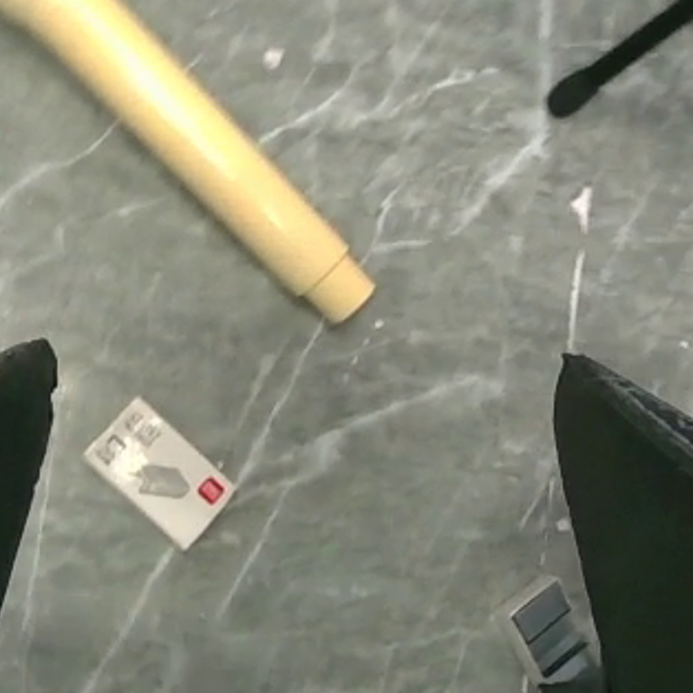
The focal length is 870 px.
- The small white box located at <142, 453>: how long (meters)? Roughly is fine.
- It comes to about 0.05 meters.
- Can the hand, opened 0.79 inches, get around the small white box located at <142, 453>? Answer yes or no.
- no
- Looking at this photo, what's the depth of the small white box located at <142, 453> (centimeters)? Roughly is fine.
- The small white box located at <142, 453> sits about 33 centimeters away.
